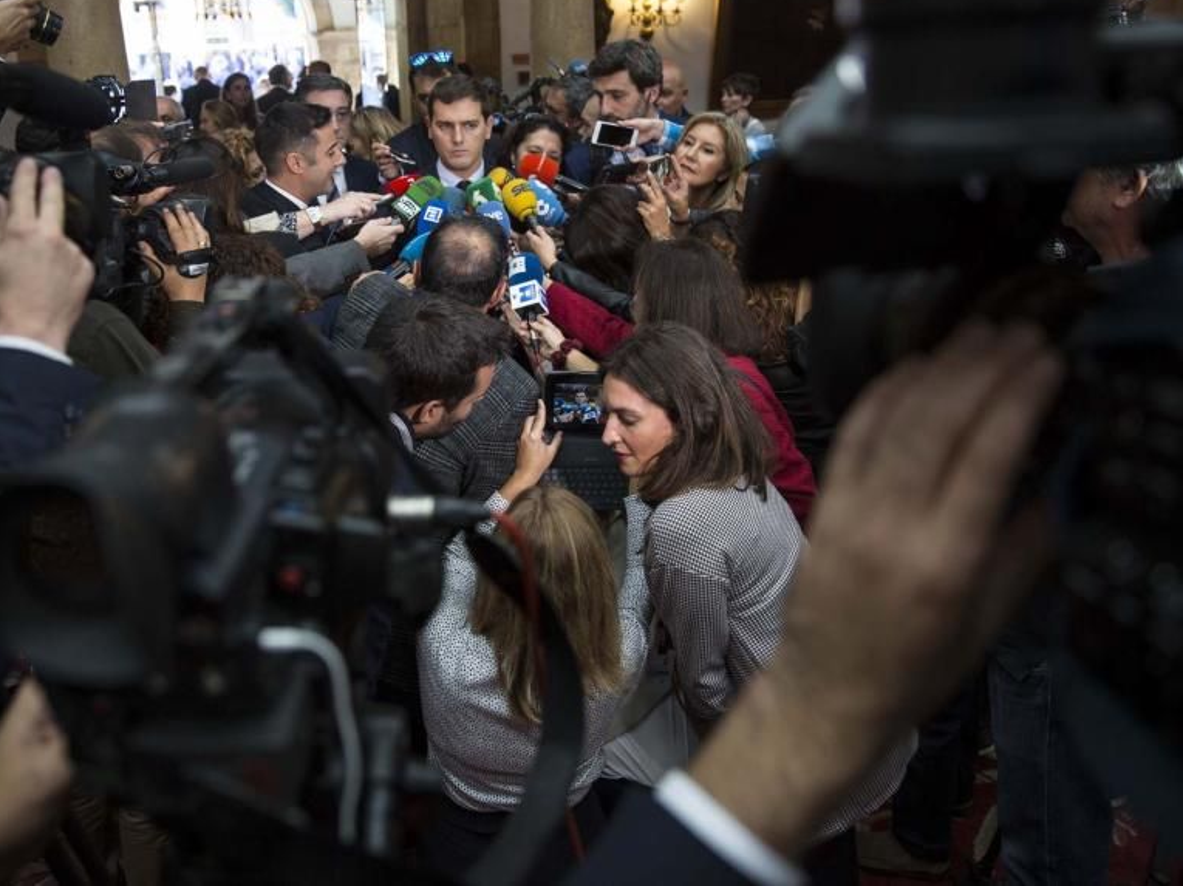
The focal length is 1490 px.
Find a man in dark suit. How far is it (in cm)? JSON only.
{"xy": [511, 390], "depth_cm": 352.6}
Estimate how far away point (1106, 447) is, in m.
2.072
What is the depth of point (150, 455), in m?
2.056
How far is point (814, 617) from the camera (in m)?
2.114
